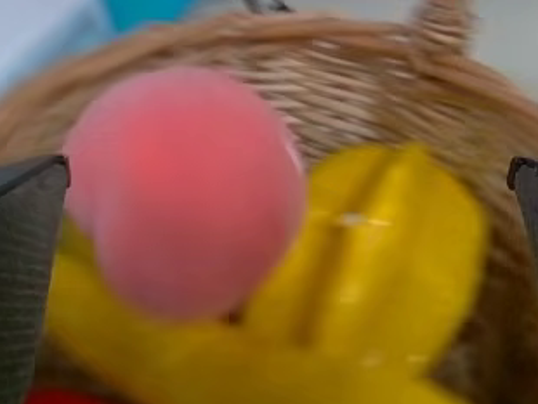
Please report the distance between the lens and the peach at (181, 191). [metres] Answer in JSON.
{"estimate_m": 0.171}
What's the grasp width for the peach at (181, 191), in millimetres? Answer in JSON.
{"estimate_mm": 60}
